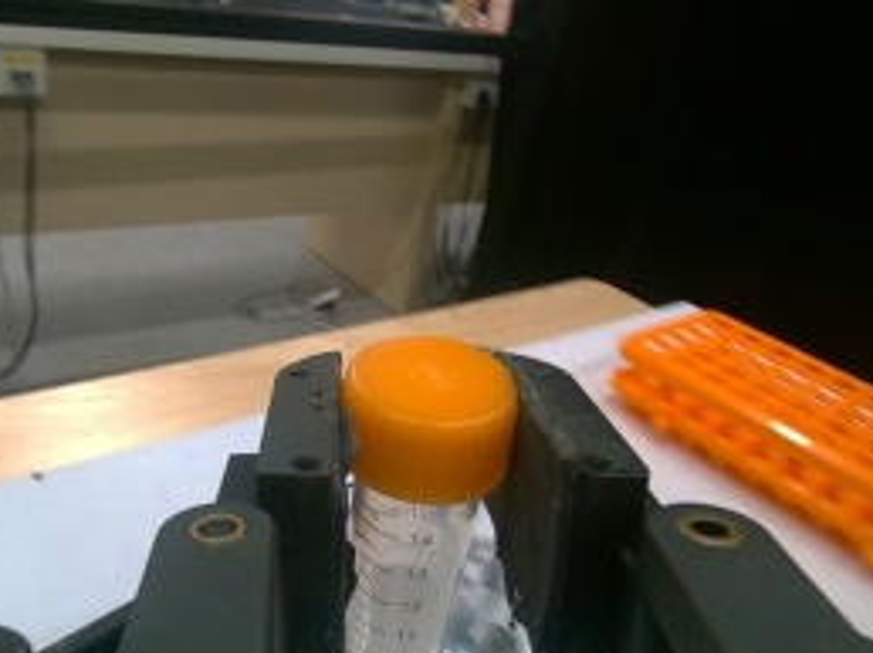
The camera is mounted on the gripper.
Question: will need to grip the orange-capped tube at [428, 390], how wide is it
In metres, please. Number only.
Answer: 0.021

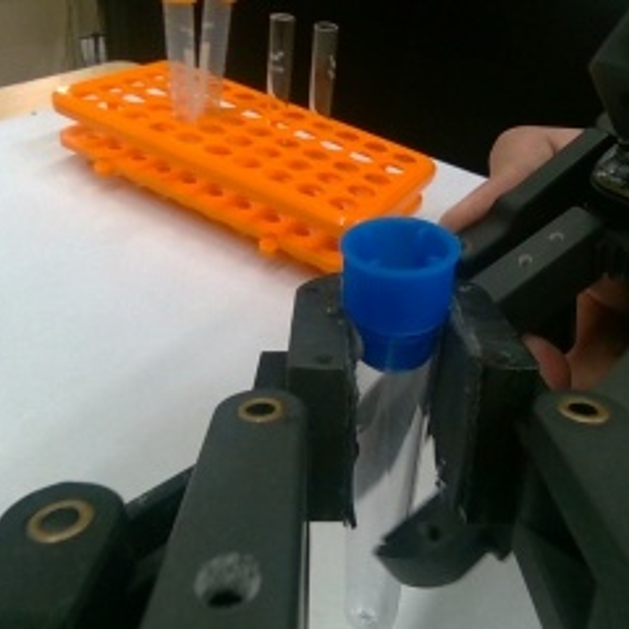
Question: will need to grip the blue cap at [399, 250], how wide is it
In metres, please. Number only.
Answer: 0.017

